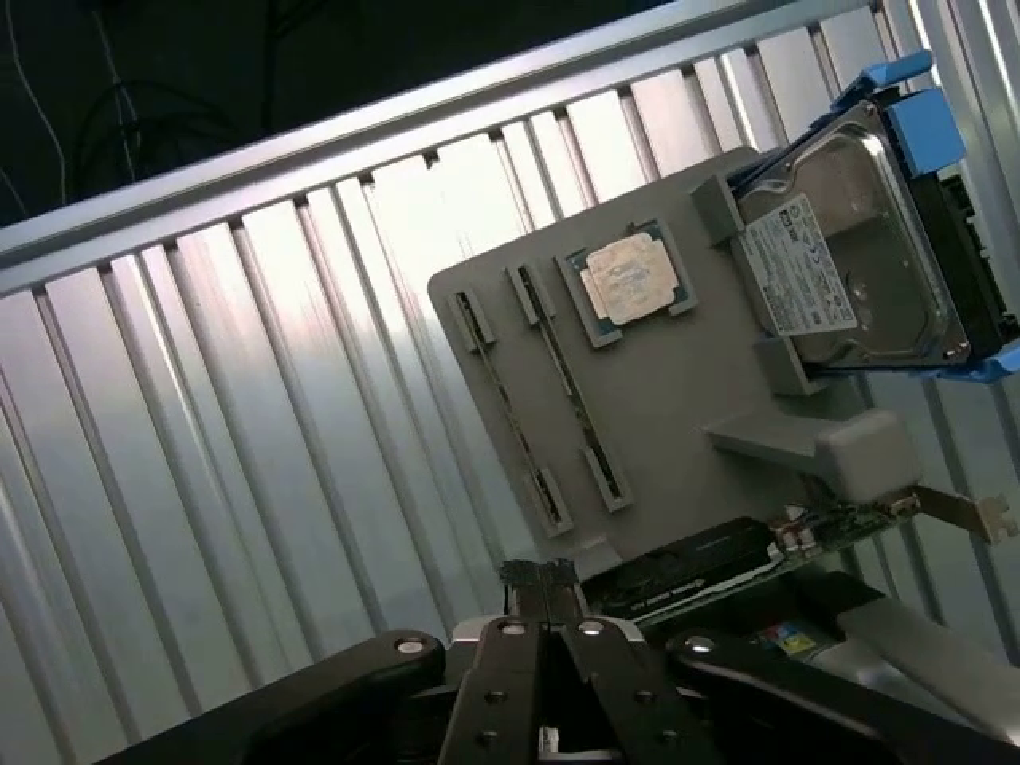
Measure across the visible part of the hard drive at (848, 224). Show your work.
Real size ≈ 10.0 cm
Opposite edges: (814, 135), (903, 365)
Size in pixels = √((903 − 814)² + (365 − 135)²) = 247 px
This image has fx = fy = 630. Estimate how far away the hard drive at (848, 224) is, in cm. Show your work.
Distance = focal length × real size / size in pixels = 630 × 10.0 / 247 = 25.5 cm
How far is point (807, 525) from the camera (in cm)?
30.5
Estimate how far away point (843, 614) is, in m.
0.32
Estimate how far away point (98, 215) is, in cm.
35.9
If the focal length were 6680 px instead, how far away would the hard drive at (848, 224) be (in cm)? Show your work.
Distance = focal length × real size / size in pixels = 6680 × 10.0 / 247 = 270.4 cm
